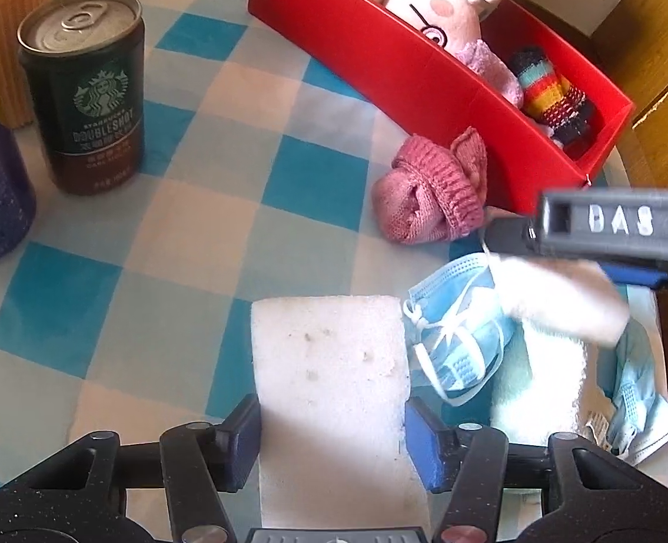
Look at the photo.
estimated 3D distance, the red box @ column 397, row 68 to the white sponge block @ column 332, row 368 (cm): 20.1
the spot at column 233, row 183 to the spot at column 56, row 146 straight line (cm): 9.7
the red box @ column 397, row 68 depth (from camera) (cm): 25.4
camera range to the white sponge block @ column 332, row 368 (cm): 13.8
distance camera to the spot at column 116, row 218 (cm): 19.9
